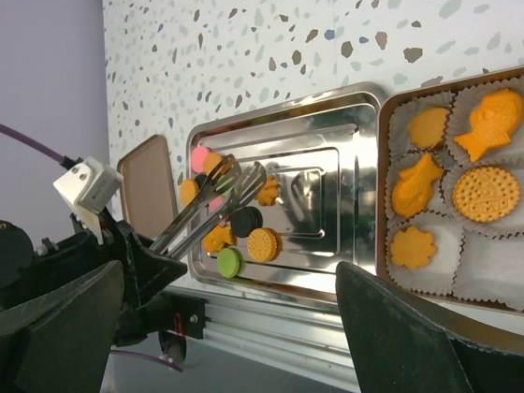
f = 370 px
Imagine wiping the image blank with a sideways stroke beginning at the left border. Does the round orange cookie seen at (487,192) vanish ahead of the centre point?
Answer:
No
Is more or less of the round orange cookie found on the photo's right half than on its left half?
Answer:
More
